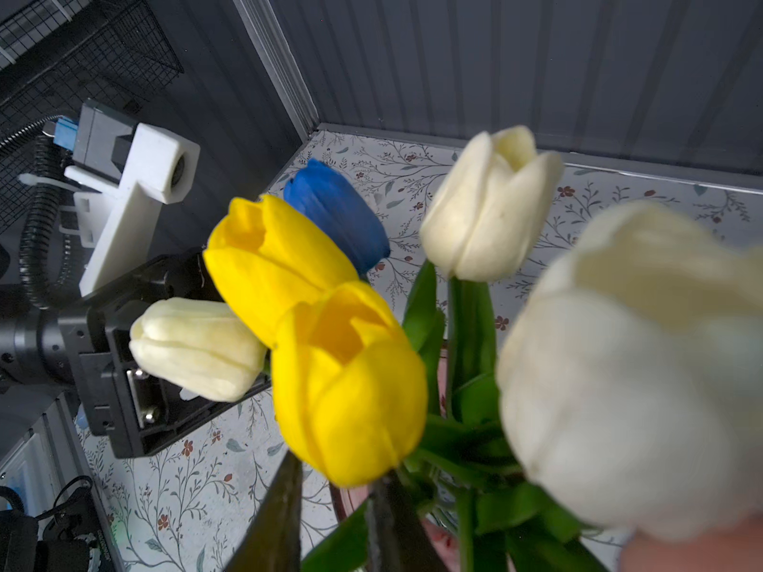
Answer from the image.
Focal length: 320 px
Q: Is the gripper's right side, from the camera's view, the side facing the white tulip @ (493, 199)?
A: yes
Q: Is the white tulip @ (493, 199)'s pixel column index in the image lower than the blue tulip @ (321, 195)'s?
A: no
